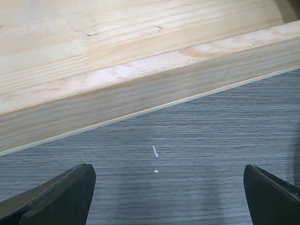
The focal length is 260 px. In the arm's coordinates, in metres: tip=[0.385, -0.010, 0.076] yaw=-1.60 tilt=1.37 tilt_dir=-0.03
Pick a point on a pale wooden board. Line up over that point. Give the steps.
Pale wooden board: at (129, 39)
Going straight down, the gripper lands at: (167, 199)
Offset right in the picture ≈ -0.041 m
Offset up in the picture ≈ 0.158 m
Picture right, in the arm's axes = (cos(yaw), sin(yaw)) = (cos(-1.60), sin(-1.60)) = (-0.029, -1.000)
Picture up, in the arm's axes = (-sin(yaw), cos(yaw)) = (1.000, -0.029)
Move = offset right * picture right + offset up * picture up = -0.041 * (-0.029, -1.000) + 0.158 * (1.000, -0.029) = (0.159, 0.036) m
New position = tip + move = (0.385, -0.010) + (0.159, 0.036) = (0.544, 0.026) m
Distance to move = sqrt(0.159^2 + 0.036^2) = 0.163 m
Lined up before the move (within 0.02 m)? 0.163 >= 0.02, so no
